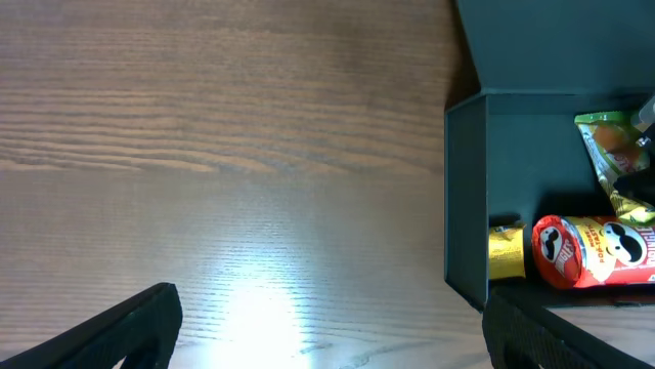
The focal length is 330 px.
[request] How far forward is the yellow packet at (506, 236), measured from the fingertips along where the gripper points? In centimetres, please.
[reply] about 20.1 centimetres
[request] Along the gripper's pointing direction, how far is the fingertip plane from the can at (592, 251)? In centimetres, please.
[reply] about 16.1 centimetres
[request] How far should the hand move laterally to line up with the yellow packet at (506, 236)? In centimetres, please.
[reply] right 17.4 centimetres
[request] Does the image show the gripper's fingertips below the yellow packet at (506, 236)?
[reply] yes
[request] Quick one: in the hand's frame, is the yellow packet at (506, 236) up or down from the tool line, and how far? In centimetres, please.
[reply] down 11.7 centimetres
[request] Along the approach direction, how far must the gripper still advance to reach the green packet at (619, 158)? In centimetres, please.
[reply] about 23.6 centimetres
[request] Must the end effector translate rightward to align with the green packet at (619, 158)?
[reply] yes
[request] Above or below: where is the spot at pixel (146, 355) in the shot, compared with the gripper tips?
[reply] below
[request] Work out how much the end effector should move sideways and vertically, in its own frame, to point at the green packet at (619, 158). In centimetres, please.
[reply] right 28.9 centimetres, then down 4.8 centimetres
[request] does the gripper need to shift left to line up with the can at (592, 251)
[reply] no
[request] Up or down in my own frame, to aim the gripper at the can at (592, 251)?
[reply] down
